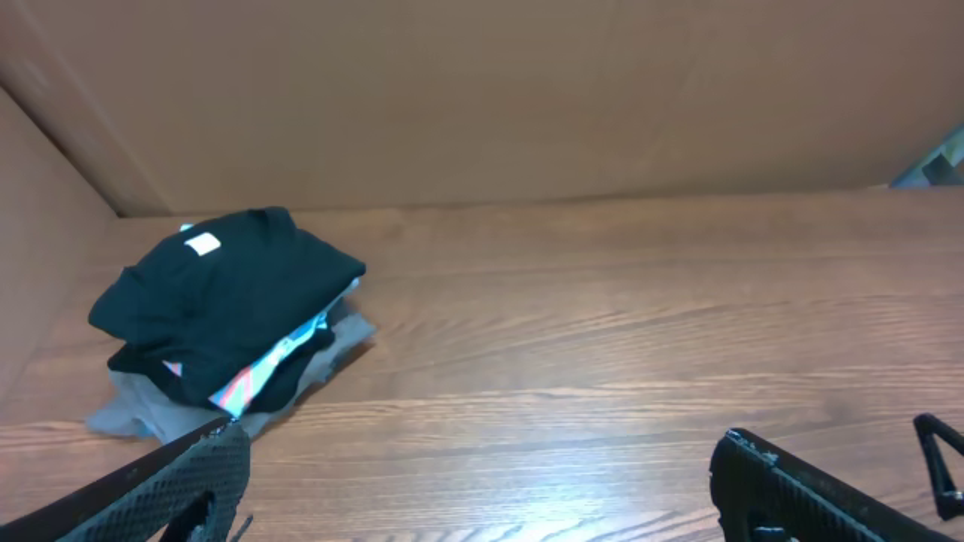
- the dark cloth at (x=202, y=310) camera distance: 0.541 m
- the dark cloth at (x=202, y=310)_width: 0.254 m
